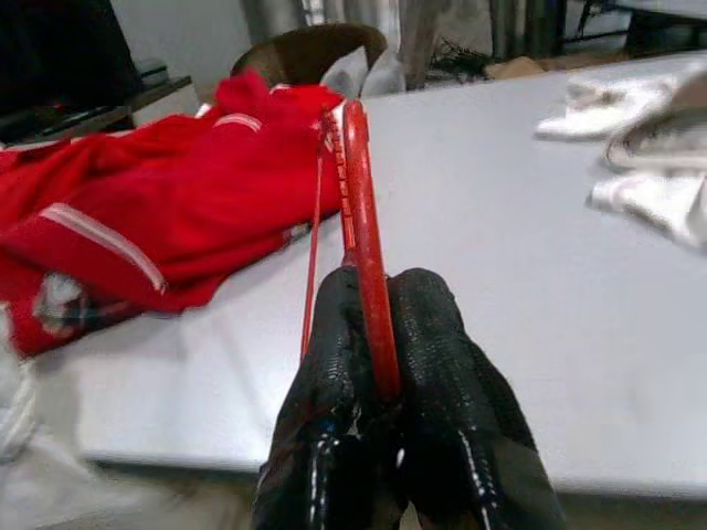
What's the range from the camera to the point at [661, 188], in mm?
The point at [661, 188] sits about 328 mm away.

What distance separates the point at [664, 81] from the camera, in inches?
Roughly 20.4 in from the viewpoint.

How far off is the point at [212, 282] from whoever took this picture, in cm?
Around 30.6 cm.

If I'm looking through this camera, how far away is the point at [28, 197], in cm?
The camera is 36.8 cm from the point at [28, 197].

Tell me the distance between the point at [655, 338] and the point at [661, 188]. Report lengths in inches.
I get 6.5 in.

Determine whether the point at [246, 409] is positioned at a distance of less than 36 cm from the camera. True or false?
True

